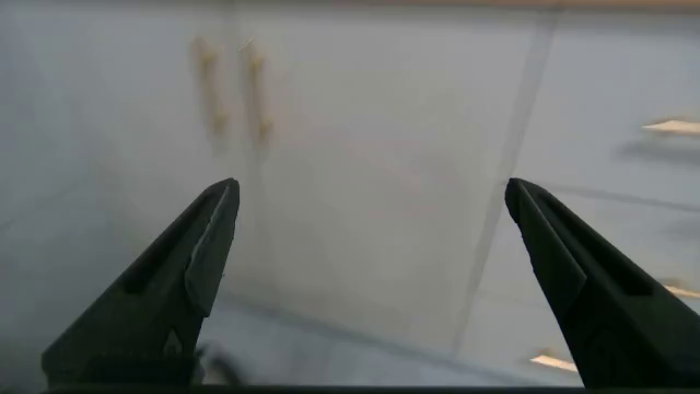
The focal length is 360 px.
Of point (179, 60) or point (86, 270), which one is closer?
point (179, 60)

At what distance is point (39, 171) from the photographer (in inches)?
28.24

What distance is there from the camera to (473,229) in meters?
0.607

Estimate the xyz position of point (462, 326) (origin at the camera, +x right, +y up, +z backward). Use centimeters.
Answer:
(24.0, -27.4, -75.6)

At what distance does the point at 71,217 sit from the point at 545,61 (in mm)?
953

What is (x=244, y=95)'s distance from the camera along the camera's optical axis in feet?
2.026

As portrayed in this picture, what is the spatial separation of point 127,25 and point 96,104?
0.727 ft

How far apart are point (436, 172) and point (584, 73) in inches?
9.05

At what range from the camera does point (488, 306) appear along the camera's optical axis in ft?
2.284

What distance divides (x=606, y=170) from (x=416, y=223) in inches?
11.51

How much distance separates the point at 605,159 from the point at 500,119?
142 mm

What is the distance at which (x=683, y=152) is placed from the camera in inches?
16.80

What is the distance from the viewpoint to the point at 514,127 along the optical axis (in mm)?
487

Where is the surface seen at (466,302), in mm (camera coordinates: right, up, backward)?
(235, -210, -712)

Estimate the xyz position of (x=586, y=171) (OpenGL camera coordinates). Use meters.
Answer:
(0.323, 0.035, -0.482)

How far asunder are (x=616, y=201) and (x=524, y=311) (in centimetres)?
27.6

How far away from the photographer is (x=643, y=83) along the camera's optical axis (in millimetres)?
405

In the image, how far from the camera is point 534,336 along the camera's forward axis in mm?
693

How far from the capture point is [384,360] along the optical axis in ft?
2.837

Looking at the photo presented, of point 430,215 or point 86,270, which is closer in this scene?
point 430,215
